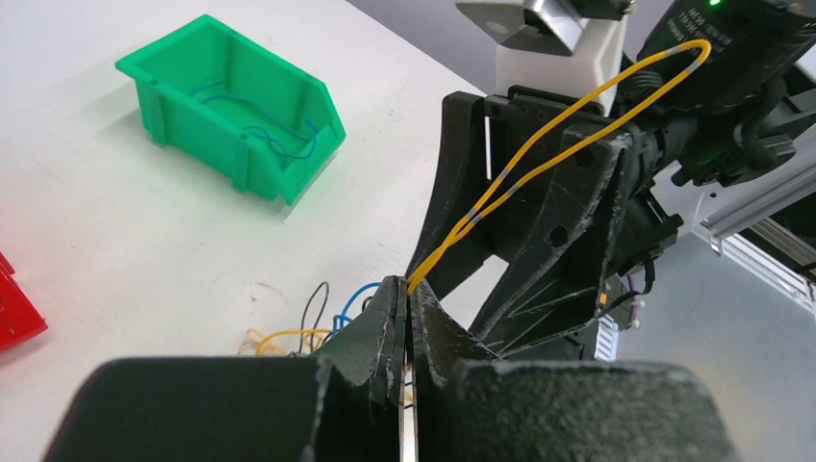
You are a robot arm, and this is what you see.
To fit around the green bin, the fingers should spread 13 cm.
